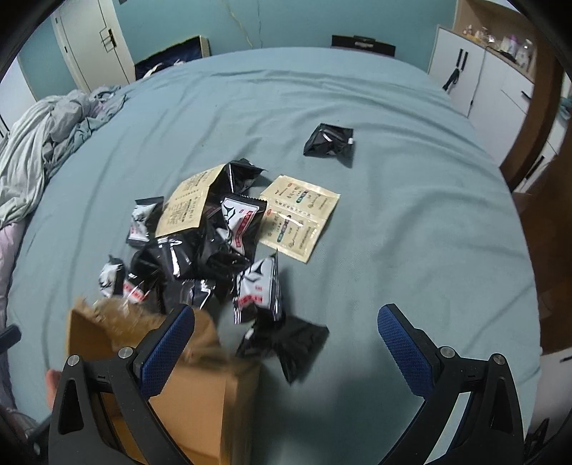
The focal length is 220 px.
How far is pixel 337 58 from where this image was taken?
1.513 ft

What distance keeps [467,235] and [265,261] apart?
247 millimetres

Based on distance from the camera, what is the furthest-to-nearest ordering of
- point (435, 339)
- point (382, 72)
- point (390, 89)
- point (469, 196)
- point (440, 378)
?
point (382, 72)
point (390, 89)
point (469, 196)
point (435, 339)
point (440, 378)

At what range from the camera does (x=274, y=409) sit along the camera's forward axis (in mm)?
153

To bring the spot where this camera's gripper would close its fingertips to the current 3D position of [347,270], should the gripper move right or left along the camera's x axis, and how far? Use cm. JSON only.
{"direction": "right", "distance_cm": 5.8}

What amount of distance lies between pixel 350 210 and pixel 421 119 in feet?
0.923

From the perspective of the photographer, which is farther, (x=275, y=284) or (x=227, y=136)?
(x=227, y=136)

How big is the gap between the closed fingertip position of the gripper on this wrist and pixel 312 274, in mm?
80

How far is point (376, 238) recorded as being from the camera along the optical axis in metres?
0.215

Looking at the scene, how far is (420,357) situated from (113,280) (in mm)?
271

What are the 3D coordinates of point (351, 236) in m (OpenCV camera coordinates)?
(0.067, -0.007, 0.218)

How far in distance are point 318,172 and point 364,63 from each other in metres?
0.503

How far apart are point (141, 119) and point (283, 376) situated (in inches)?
23.06

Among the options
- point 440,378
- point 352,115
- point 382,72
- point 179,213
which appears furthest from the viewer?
point 382,72

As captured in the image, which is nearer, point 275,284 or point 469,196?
point 275,284

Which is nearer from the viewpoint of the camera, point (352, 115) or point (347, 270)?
point (347, 270)

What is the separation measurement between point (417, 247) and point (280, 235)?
0.147 meters

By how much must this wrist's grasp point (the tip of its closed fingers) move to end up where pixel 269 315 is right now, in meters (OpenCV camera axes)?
(-0.014, 0.019, 0.034)

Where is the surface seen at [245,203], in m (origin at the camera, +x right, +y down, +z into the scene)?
(-0.038, -0.038, 0.207)

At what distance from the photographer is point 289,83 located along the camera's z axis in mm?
379

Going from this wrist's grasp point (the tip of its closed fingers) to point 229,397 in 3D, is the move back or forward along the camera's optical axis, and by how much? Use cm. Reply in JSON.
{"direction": "back", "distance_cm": 2.9}

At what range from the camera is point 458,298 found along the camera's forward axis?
17.7cm

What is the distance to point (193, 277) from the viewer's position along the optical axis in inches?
7.39

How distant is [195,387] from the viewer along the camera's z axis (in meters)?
0.162

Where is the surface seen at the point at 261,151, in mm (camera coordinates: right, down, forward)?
(-33, -125, 282)

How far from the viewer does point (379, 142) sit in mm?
280

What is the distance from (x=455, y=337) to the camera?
0.523 ft
